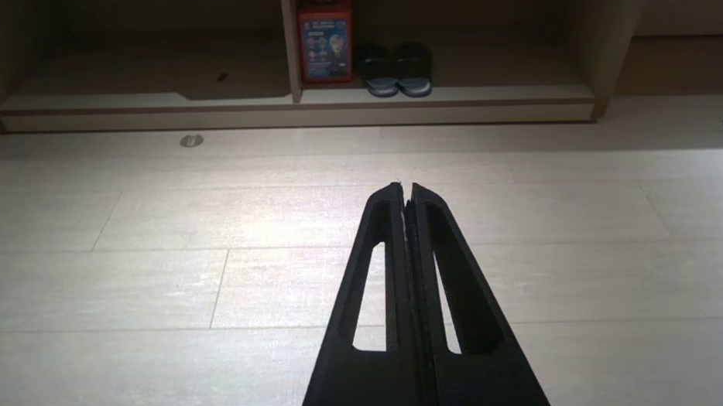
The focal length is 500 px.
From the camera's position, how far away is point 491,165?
124.6 cm

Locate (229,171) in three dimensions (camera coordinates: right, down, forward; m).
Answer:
(-0.322, -0.078, 1.233)

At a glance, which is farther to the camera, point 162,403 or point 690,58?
point 690,58

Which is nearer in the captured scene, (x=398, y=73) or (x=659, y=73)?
(x=398, y=73)

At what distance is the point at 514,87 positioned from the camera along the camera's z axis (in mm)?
1376

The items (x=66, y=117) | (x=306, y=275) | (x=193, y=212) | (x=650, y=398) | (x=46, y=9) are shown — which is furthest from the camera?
(x=46, y=9)

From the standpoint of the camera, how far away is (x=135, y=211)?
1.123 m

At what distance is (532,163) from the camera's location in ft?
4.082

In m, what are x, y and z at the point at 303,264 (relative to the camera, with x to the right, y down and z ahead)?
(-0.116, 0.123, 1.002)

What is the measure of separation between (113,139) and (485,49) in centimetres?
110.4

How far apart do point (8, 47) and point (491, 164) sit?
4.368 feet

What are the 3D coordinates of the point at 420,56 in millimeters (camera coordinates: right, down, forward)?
(169, -416, 1446)

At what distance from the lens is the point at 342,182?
1.198 m

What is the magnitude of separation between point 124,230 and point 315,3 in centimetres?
74.2

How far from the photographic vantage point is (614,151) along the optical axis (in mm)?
1278

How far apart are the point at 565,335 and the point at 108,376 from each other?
30.74 inches

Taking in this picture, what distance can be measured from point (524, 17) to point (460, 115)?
57.4 cm

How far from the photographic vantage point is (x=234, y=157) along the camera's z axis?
1.277 m

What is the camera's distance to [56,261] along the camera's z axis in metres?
1.013

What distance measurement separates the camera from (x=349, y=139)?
4.368ft

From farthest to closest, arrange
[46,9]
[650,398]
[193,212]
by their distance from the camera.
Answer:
[46,9], [193,212], [650,398]

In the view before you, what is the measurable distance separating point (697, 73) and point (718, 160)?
0.465 m

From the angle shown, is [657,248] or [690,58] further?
[690,58]
